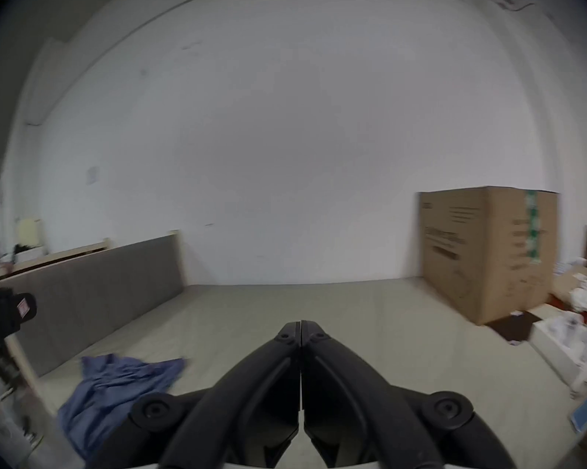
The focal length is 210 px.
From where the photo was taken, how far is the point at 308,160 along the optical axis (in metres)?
1.119

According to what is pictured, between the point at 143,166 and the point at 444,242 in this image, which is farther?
the point at 143,166

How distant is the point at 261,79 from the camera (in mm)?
1078

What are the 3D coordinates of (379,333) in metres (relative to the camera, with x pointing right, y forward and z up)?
(0.295, 0.629, -0.340)

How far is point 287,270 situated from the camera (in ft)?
3.999

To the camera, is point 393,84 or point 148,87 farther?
point 148,87

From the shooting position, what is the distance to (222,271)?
1282mm

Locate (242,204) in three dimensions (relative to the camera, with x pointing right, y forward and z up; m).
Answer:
(-0.303, 1.205, 0.176)

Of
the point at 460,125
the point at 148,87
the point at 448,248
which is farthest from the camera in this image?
the point at 148,87

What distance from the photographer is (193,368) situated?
0.504 m

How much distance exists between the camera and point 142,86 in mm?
1183

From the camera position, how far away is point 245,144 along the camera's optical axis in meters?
1.153

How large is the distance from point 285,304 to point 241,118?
108.9cm

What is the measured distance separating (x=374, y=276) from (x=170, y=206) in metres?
1.396

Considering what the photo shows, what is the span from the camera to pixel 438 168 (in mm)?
1009

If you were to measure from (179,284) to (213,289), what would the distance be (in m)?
0.245

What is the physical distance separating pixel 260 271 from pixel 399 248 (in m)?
0.837

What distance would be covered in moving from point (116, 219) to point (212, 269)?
3.430ft

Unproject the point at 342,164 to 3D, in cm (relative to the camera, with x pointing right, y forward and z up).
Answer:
(26.7, 109.6, 39.0)

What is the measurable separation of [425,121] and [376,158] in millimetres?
417

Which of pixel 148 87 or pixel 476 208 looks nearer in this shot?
pixel 476 208

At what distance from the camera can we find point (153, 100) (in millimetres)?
1187

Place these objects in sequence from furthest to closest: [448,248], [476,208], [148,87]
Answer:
[148,87]
[448,248]
[476,208]
